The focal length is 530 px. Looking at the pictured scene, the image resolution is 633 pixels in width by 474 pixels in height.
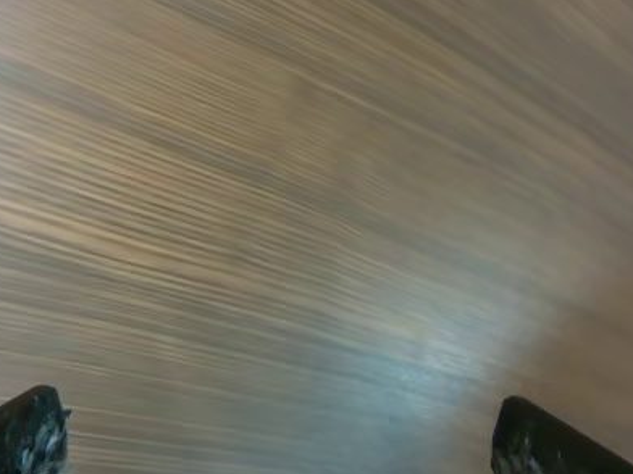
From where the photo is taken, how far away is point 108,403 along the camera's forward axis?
18.7 cm

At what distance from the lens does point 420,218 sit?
255 millimetres

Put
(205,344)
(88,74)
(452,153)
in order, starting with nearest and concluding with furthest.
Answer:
(88,74), (205,344), (452,153)

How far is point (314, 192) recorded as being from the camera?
0.742ft

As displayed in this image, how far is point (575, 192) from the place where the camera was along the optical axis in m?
0.310

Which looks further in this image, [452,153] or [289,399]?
[452,153]

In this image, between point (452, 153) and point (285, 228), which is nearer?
point (285, 228)

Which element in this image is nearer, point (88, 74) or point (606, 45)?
point (88, 74)

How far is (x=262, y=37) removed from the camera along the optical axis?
213mm

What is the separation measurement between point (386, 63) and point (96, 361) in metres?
0.178

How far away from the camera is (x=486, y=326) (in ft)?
0.912

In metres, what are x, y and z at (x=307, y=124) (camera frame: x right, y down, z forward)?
(-0.004, -0.048, 0.224)

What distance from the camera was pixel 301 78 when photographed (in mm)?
222

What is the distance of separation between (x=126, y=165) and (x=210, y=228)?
39 mm

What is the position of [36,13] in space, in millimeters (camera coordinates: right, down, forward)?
(-96, -77, 172)

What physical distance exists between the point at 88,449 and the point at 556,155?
275 mm

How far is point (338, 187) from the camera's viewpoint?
0.762 ft

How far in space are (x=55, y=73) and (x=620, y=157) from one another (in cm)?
31.8

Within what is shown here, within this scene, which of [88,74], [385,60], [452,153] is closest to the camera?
[88,74]

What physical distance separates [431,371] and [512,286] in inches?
2.68

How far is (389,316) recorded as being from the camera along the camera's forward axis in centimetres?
24.8

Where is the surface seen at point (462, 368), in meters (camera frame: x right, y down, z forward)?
(0.074, 0.067, 0.270)

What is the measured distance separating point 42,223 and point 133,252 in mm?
32
